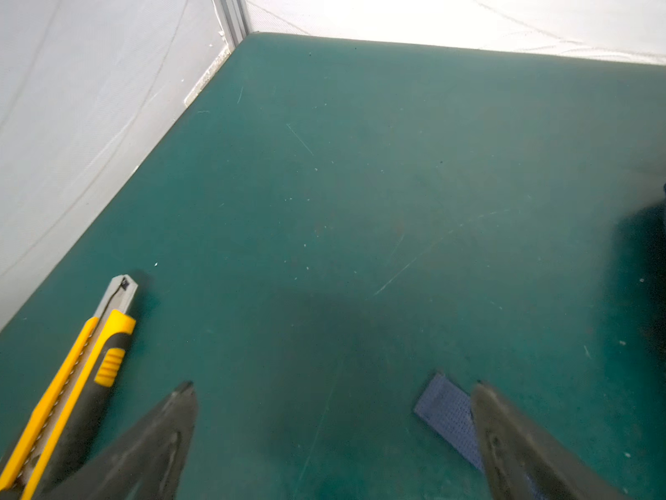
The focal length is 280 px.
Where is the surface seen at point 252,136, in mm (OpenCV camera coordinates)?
(-81, -106, 278)

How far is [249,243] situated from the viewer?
0.216 m

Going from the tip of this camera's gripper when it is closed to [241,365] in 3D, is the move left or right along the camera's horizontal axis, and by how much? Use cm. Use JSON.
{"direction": "left", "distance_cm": 5.5}

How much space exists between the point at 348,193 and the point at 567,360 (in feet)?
0.568

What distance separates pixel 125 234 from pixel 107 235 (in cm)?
1.6

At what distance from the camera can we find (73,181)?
25.0 centimetres

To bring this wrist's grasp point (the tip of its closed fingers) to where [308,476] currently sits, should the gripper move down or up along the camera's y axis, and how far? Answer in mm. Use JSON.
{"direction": "down", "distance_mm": 59}

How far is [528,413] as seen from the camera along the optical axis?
15.0 cm

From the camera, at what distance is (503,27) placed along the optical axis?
30.8 centimetres

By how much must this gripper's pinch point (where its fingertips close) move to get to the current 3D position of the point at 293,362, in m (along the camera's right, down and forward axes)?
(-0.023, 0.015, 0.077)

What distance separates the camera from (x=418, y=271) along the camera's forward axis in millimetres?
194

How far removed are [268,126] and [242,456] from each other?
0.258m

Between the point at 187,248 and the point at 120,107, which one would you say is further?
the point at 120,107

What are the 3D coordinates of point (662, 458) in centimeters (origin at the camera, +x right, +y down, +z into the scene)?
(15.9, 9.4, 13.7)

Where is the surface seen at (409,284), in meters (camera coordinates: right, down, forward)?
(0.052, 0.022, 0.189)

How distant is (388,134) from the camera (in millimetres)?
263

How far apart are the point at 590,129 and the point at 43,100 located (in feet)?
1.515

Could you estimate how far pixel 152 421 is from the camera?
2.98 inches

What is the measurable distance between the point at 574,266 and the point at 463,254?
0.070 metres

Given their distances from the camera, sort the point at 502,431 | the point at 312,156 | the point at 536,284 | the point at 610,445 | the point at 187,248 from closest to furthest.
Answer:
the point at 502,431
the point at 610,445
the point at 536,284
the point at 187,248
the point at 312,156

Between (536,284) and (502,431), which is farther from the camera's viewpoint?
(536,284)

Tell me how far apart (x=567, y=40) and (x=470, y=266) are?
0.299 m

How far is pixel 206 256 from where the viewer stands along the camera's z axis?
214 mm

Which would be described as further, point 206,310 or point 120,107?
point 120,107

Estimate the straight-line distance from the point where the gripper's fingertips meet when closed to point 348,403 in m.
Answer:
0.072

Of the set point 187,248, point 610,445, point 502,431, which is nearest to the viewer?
point 502,431

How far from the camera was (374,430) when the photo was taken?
153 mm
